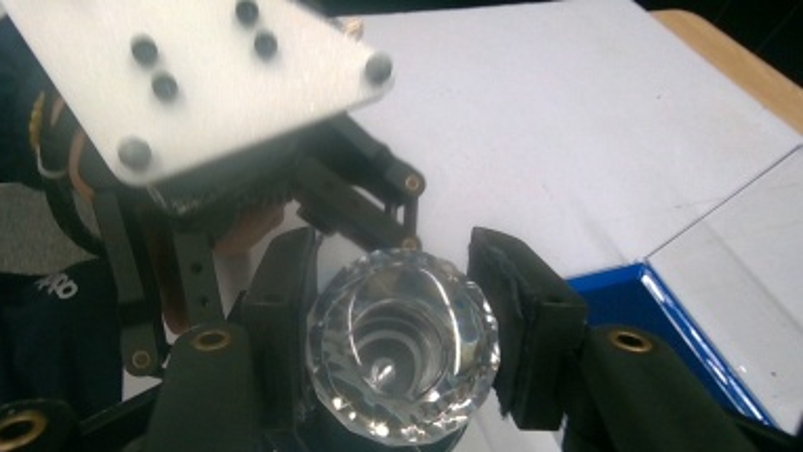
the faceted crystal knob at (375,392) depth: 8 centimetres
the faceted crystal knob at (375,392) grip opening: 3 centimetres
